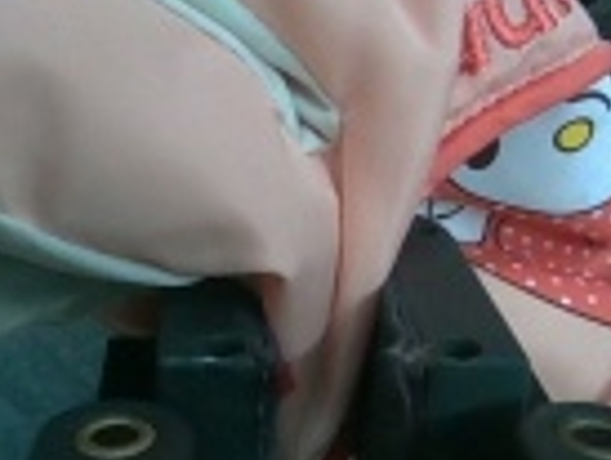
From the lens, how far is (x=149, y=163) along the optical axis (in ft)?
0.255

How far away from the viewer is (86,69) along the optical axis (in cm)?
7.5

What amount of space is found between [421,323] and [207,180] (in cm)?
2.2

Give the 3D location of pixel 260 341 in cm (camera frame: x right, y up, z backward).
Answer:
(-0.4, -0.9, -8.2)

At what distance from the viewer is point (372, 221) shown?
9.0 centimetres

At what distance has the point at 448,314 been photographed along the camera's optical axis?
8.4 centimetres

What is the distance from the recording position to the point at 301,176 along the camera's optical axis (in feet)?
0.282

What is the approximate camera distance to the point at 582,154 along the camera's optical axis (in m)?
0.100

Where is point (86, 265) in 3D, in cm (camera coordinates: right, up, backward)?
(-1.9, -0.3, -8.1)

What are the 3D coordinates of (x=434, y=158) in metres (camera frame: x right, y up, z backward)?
(0.012, 0.007, -0.095)

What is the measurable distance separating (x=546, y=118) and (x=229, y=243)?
3.6 centimetres

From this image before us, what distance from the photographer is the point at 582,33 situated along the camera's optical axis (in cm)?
9.3

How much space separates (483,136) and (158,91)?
0.034 m

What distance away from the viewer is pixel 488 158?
0.336 ft

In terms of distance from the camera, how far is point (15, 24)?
7.2 cm

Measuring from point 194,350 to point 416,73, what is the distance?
0.101 feet
